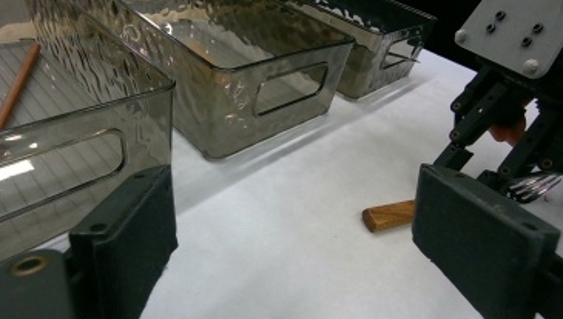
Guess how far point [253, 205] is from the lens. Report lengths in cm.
around 22.7 cm
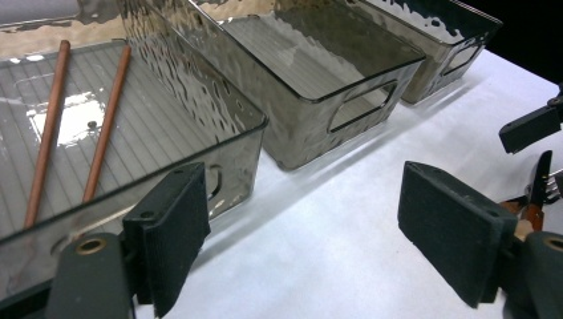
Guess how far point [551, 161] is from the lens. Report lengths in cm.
around 31.4 cm
